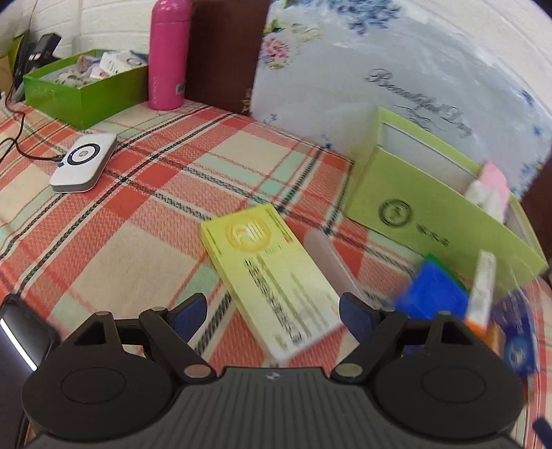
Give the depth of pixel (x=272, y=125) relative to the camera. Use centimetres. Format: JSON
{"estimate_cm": 38.5}
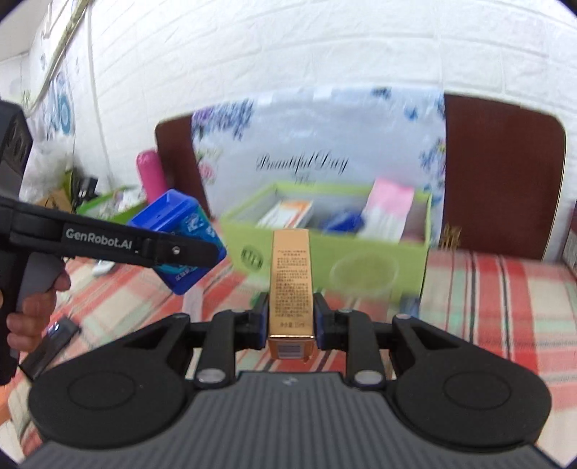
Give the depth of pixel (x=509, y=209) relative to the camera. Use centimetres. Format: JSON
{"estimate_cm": 30.8}
